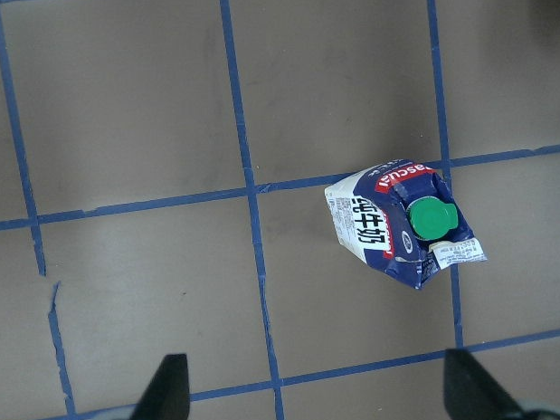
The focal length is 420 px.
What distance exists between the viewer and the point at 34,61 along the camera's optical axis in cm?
45.4

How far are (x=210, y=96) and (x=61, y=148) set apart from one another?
0.573 feet

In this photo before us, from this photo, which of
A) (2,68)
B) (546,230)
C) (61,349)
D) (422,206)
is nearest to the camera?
(422,206)

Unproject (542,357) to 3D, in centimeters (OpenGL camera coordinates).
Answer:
(34.8, -19.5, -54.9)

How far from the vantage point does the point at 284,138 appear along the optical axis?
1.596 ft

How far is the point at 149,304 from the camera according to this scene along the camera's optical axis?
0.496m

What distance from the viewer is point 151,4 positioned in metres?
0.457

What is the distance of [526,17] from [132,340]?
60.9 centimetres

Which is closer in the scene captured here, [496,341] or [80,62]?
[80,62]

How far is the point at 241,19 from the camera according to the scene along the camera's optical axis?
467mm

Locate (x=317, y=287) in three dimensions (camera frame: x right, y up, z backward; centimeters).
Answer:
(4.5, -9.4, -51.1)

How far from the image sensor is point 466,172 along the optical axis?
20.06 inches

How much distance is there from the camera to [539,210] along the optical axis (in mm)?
524

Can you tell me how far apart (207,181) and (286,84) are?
5.66 inches

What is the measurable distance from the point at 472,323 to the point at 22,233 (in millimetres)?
554

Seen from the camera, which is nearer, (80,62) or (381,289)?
(80,62)

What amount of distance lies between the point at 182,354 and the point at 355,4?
0.457 m

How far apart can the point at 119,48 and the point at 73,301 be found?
292mm

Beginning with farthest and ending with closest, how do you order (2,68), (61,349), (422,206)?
(61,349)
(2,68)
(422,206)

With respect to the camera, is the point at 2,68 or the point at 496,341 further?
the point at 496,341

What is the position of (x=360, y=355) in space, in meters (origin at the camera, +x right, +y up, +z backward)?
(0.101, -0.183, -0.526)

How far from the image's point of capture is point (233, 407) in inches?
20.47

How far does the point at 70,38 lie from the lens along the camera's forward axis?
455 mm
